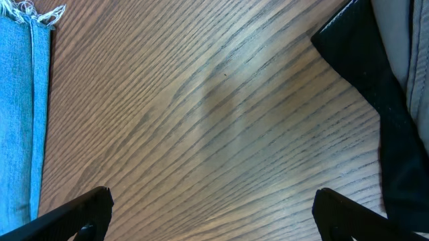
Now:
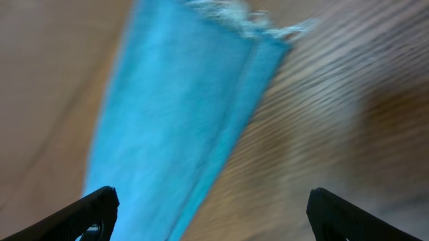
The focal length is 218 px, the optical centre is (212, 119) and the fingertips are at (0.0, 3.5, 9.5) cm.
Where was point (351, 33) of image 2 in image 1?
[85, 16]
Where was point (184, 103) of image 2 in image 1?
out of view
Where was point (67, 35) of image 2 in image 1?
out of view
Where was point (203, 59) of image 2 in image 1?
out of view
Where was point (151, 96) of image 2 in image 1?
out of view
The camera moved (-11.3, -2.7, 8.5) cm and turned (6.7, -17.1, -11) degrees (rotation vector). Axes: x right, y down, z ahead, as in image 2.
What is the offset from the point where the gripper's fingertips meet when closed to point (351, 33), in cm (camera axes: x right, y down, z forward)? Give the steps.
Match in image 1: (85, 16)
Lens distortion: small
With the camera's turn undone = (85, 16) rotated by (-6.7, 17.1, 11) degrees = (180, 41)
Parallax in x = 180 − 351 = -171 px
Pixels from centre = 180 − 212 = -32 px
Depth = (focal length × move right − pixels from centre × move ahead) / parallax = (218 × (-11.3) − (-32) × 8.5) / (-171) = (-2463.4 − (-272)) / (-171) = -2191.4 / (-171) = 12.8 cm
Right of the camera = (x − centre x) × depth / focal length = (351 − 212) × 12.8 / 218 = 8.2 cm
Down from the camera = (y − centre y) × depth / focal length = (33 − 119) × 12.8 / 218 = -5.0 cm
From the fingertips = (right, down, depth) − fingertips = (8.2, -5.0, 12.8) − (0.0, 3.5, 9.5) = (8.2, -8.5, 3.3) cm
Between the fingers? no
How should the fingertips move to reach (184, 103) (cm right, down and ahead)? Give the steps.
Match in image 1: out of view, so can't triangulate
Depth ≈ 20.0 cm
Right of the camera = (x − centre x) × depth / focal length = (184 − 212) × 20.0 / 218 = -2.6 cm
Down from the camera = (y − centre y) × depth / focal length = (103 − 119) × 20.0 / 218 = -1.5 cm
From the fingertips = (right, down, depth) − fingertips = (-2.6, -1.5, 20.0) − (0.0, 3.5, 9.5) = (-2.6, -5.0, 10.5) cm
Between the fingers? no
